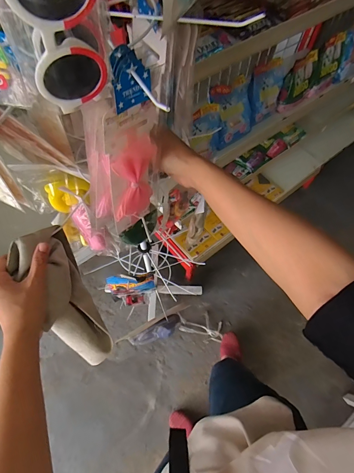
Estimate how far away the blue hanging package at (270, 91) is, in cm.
95.2
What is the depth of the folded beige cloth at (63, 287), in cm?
44.6
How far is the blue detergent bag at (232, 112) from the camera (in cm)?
90.8
